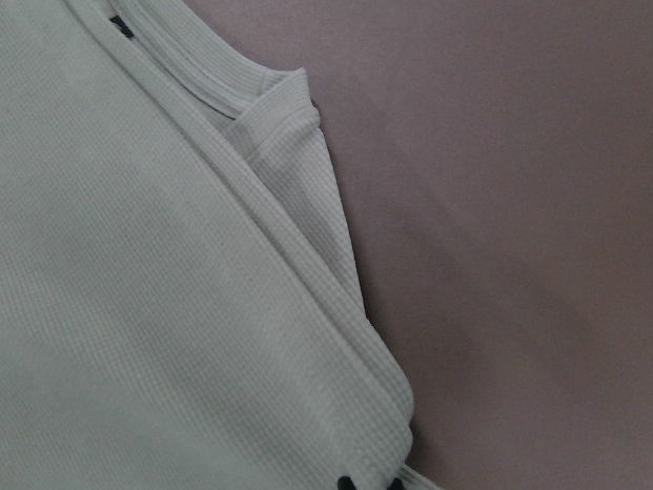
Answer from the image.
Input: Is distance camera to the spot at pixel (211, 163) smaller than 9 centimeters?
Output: no
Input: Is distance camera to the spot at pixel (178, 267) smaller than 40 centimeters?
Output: yes
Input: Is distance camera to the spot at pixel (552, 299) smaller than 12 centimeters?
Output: no
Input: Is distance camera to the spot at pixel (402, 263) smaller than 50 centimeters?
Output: yes
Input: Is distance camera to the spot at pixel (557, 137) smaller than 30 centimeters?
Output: yes
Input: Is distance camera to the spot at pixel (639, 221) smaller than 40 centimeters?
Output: yes
